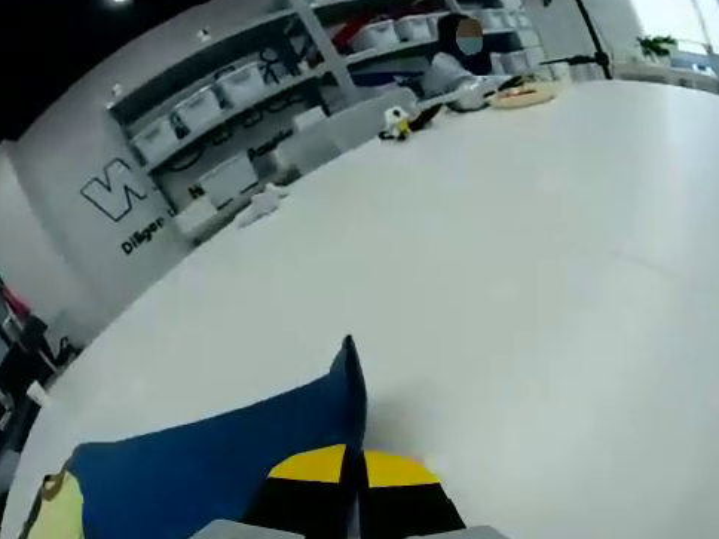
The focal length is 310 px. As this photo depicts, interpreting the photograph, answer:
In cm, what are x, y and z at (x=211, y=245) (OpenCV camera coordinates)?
(-41.9, -7.6, 82.8)

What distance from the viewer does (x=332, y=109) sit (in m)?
2.46

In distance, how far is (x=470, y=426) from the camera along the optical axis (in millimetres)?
133

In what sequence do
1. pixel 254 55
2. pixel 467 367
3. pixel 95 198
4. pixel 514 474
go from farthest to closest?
pixel 254 55
pixel 95 198
pixel 467 367
pixel 514 474

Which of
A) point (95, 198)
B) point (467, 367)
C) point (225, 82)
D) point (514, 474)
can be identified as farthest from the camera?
point (95, 198)

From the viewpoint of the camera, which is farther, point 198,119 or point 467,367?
point 198,119

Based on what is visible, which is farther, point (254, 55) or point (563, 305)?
point (254, 55)

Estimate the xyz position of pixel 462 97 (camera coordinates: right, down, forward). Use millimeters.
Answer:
(306, -518, 799)

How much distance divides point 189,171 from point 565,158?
257.8cm

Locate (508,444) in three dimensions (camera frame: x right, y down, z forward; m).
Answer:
(0.070, 0.078, 0.115)

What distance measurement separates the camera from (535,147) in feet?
1.30

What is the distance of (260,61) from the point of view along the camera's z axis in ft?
7.29

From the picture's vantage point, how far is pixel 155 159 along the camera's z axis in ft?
5.13

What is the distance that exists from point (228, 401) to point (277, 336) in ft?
0.25

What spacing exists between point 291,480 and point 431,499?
4.0 cm

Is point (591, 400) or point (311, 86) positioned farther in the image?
point (311, 86)

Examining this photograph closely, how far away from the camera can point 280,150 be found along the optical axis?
2055mm

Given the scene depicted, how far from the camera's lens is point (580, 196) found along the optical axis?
247 millimetres

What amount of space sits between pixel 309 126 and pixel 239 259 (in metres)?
1.74

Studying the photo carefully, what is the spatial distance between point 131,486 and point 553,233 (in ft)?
1.39

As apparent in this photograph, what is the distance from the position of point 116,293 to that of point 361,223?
265.7 cm

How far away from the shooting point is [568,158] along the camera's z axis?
1.070 feet

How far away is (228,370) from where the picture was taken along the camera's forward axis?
0.870 ft
